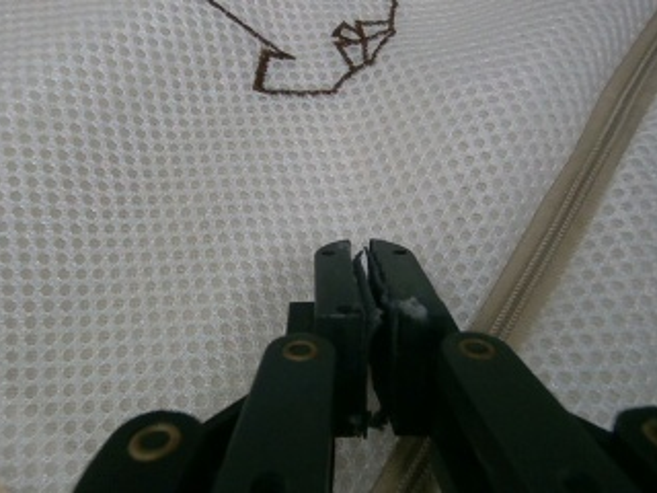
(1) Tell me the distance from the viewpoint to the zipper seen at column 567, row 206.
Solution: approximately 4.1 in
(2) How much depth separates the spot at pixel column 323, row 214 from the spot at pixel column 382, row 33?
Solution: approximately 1.2 in
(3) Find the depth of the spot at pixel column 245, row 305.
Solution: approximately 4.1 in
